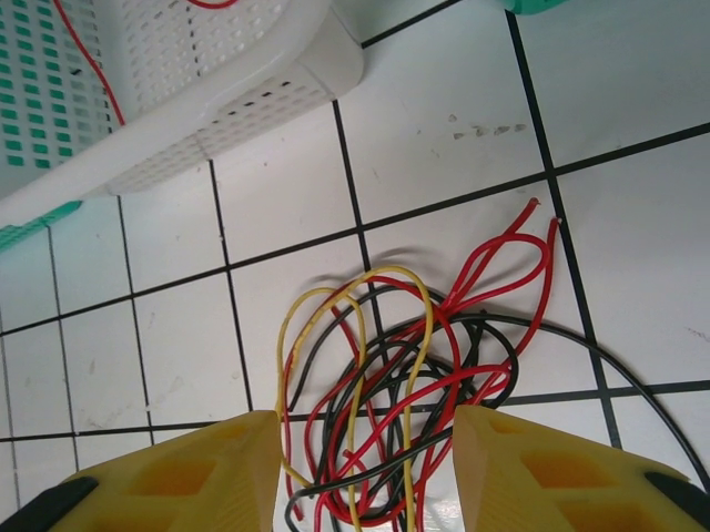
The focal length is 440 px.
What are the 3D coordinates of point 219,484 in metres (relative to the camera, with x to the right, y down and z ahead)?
(-0.019, 0.031, 0.062)

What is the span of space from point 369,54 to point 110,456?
0.350 m

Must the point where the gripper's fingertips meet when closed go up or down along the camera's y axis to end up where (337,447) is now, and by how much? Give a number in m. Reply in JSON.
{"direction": "down", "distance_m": 0.062}

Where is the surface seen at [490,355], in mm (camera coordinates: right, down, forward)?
(66, 41, 211)

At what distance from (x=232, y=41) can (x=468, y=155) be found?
177 millimetres

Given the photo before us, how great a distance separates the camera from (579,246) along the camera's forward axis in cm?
19.4

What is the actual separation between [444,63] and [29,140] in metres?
0.260

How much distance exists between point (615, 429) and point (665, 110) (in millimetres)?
136

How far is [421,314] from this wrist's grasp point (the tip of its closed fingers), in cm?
13.9

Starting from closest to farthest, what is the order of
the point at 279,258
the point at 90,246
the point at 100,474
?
the point at 100,474
the point at 279,258
the point at 90,246

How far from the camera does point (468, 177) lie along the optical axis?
21.6cm

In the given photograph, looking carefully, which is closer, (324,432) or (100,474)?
(100,474)

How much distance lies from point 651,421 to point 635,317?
4.4 centimetres

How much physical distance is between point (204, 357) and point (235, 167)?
129 millimetres

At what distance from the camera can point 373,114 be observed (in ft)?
0.788

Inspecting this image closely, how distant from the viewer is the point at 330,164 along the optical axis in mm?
253

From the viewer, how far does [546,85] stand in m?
0.200

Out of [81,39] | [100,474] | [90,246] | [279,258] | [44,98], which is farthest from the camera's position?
[90,246]

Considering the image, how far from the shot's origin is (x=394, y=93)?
9.22 inches

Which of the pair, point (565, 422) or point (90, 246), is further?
point (90, 246)

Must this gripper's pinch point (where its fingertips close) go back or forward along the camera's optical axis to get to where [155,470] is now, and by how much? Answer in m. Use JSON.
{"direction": "back", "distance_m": 0.024}

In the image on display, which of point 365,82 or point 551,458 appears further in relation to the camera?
point 365,82

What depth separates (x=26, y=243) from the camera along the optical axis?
1.320 feet

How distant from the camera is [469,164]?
216 millimetres

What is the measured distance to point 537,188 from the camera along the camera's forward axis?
0.202m

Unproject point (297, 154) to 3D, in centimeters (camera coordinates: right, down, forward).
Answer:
(-3.4, -7.0, 26.3)

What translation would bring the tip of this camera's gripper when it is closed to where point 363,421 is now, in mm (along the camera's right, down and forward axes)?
(3, 49, 149)
